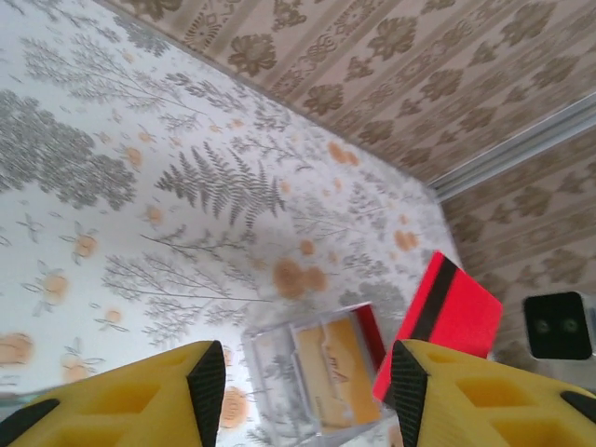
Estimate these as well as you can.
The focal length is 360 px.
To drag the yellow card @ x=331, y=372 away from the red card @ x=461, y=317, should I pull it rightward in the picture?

no

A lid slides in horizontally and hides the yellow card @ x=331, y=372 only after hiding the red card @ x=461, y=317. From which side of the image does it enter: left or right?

right

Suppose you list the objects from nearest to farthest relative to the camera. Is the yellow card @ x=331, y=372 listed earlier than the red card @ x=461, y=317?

no

